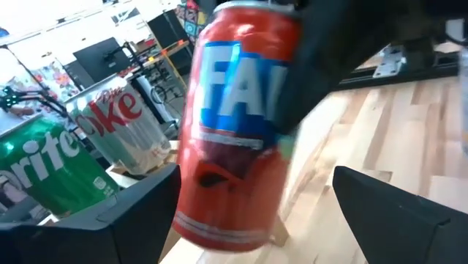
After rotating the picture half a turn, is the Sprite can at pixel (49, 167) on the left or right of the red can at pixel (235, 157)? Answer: right
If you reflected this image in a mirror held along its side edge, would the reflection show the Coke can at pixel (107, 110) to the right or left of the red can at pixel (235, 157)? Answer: right
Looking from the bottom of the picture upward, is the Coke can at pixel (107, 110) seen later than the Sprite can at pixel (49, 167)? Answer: yes
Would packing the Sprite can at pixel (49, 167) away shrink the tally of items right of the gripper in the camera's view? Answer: no
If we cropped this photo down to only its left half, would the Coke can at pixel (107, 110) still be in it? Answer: yes
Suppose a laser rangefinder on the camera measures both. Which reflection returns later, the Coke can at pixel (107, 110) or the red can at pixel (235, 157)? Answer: the Coke can
